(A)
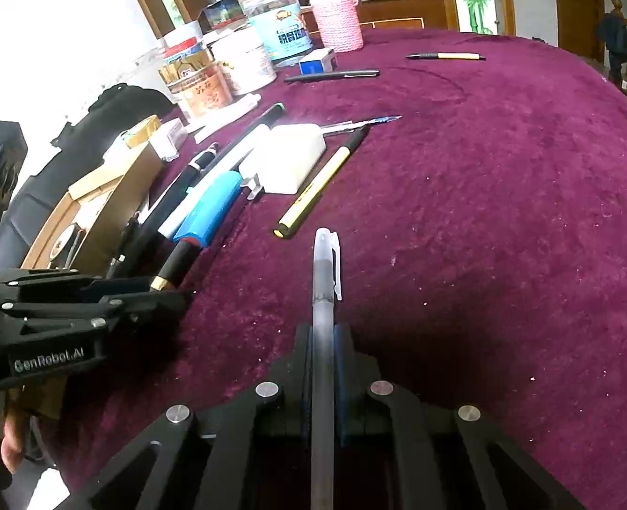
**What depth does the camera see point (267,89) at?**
39.8 centimetres

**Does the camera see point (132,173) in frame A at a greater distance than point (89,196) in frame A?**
nope

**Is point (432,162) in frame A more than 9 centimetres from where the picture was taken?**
yep

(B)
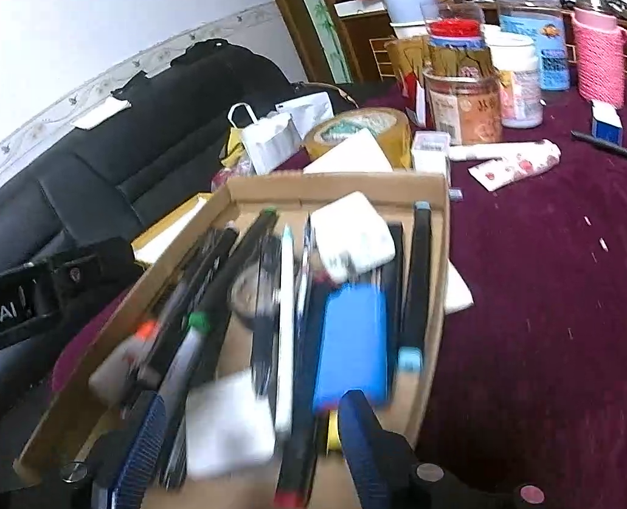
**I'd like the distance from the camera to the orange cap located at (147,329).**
24.0 centimetres

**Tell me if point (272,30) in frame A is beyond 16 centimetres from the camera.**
yep

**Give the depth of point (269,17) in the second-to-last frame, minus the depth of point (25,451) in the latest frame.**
22.3 centimetres

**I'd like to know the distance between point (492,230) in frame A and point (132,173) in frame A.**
31.6 centimetres

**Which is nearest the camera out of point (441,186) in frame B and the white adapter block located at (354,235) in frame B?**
the white adapter block located at (354,235) in frame B

